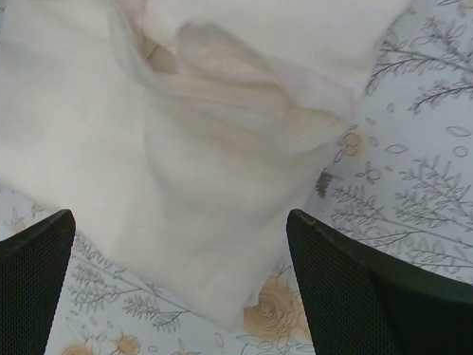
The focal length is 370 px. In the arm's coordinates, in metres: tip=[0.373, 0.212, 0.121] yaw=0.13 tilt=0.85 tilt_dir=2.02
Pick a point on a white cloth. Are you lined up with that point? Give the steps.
White cloth: pixel (181, 169)
Where the gripper would land if lowered straight down: (223, 192)
Gap right in the picture ~ -0.024 m
Gap up in the picture ~ 0.013 m
Picture right, in the arm's axes = (cos(yaw), sin(yaw)) = (cos(0.13), sin(0.13)) = (0.992, 0.130)
Picture up, in the arm's axes = (-sin(yaw), cos(yaw)) = (-0.130, 0.992)
Move = gap right * picture right + gap up * picture up = -0.024 * (0.992, 0.130) + 0.013 * (-0.130, 0.992) = (-0.025, 0.010) m
New position = tip + move = (0.373, 0.212) + (-0.025, 0.010) = (0.348, 0.222) m
Distance to move = sqrt((-0.025)**2 + 0.010**2) = 0.027 m
Lined up (within 0.02 m)? 0.027 >= 0.02, so no
